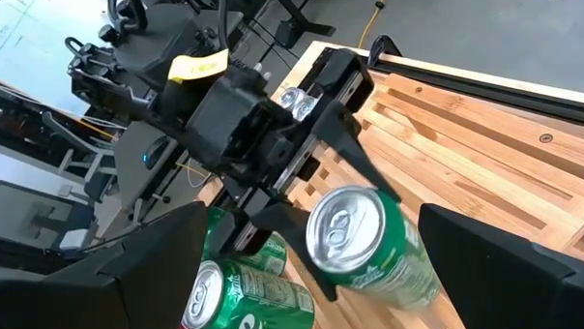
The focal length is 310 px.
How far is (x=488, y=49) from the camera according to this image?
1483 mm

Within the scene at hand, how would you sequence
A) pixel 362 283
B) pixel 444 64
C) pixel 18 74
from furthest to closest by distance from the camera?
pixel 18 74
pixel 444 64
pixel 362 283

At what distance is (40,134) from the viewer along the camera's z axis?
2.77m

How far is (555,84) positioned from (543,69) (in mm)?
99

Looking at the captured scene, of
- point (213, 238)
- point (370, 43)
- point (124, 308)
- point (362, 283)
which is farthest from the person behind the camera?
point (370, 43)

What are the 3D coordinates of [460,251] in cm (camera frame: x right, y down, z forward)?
(4.6, 2.3, 8.5)

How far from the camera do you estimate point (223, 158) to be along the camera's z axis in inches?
8.20

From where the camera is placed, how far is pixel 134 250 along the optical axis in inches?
2.72

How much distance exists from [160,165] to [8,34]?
228.1 centimetres

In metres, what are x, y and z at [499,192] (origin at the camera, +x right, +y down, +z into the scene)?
(0.173, 0.023, 0.260)

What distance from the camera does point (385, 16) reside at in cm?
210.9

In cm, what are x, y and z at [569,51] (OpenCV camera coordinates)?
(111.7, -45.3, 124.3)

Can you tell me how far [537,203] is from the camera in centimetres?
24.1

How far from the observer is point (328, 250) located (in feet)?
0.61

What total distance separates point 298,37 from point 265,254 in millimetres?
2680

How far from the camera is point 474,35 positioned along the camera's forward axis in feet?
5.16

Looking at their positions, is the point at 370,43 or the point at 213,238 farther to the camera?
the point at 370,43

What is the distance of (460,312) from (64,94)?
3.23 meters

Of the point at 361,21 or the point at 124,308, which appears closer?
the point at 124,308

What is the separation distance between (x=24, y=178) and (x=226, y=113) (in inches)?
133.64

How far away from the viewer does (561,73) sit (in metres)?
1.23

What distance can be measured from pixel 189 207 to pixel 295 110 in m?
0.51

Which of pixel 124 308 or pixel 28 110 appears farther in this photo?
pixel 28 110
